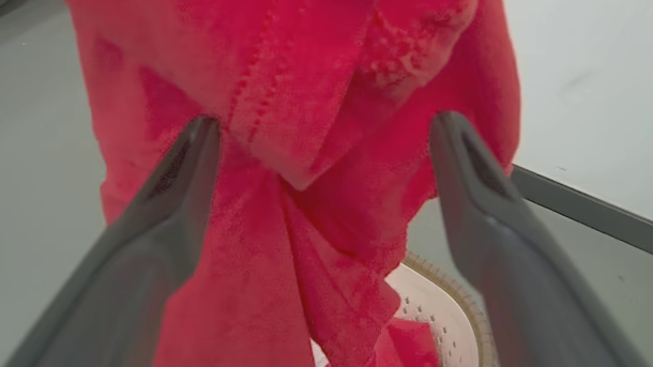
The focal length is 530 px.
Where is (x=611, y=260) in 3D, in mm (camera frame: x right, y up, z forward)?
(322, -85, 630)

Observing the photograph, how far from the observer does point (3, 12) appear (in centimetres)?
109.6

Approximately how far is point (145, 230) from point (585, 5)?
1.638 ft

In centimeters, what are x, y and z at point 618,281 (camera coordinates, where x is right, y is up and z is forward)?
(32.6, -10.8, 62.6)

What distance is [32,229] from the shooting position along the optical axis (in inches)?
26.77

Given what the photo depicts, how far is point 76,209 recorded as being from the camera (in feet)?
2.308

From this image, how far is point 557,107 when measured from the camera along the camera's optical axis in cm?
55.2

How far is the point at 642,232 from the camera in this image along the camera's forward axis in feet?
1.943

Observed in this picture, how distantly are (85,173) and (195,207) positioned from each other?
2.431 feet

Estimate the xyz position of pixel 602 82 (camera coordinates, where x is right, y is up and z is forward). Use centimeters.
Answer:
(26.1, 9.6, 50.7)

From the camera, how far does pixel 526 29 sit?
1.689ft

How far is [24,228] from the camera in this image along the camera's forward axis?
0.683 m

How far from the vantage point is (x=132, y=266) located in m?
0.072

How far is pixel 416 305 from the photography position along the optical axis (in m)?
0.448
